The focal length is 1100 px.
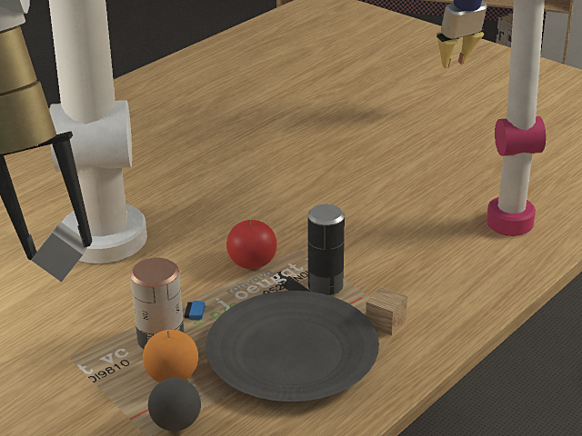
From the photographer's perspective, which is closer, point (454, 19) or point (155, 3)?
point (454, 19)

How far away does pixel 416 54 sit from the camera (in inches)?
92.53

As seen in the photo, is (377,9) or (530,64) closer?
(530,64)

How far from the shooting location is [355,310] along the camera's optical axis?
62.08 inches

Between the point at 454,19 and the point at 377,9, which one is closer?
the point at 454,19

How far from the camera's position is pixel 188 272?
1.69 meters

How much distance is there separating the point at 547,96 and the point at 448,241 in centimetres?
56.4

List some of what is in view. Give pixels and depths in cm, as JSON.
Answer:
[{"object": "plate", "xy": [292, 346], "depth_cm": 153.4}]

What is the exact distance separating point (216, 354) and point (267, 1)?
3.60 m

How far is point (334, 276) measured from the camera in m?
1.61

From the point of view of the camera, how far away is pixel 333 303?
5.228ft

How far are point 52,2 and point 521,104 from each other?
703mm

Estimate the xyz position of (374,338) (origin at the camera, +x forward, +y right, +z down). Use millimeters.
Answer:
(1524, 115, 166)

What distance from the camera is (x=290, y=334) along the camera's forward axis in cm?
155.6

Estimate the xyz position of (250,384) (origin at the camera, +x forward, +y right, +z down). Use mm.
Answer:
(1455, -53, 220)

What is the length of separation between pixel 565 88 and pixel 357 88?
0.41 metres

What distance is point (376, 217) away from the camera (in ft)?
5.96

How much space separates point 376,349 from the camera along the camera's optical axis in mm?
1503
